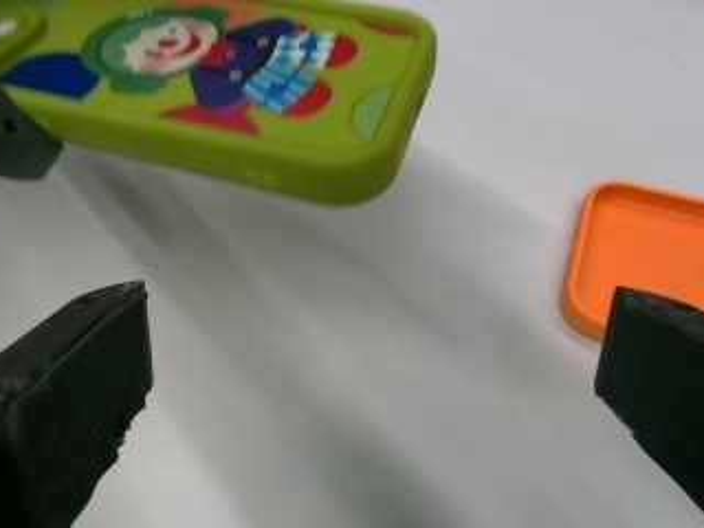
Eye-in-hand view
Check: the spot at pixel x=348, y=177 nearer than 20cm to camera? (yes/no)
yes
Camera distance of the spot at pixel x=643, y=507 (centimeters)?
14.9cm
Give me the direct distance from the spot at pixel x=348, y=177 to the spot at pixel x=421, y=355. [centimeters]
9.4cm
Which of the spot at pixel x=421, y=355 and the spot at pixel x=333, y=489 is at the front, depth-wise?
the spot at pixel x=333, y=489
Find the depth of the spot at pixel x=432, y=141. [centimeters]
24.3cm
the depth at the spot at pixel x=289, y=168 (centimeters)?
10.7cm
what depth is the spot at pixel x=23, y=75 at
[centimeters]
12.5cm
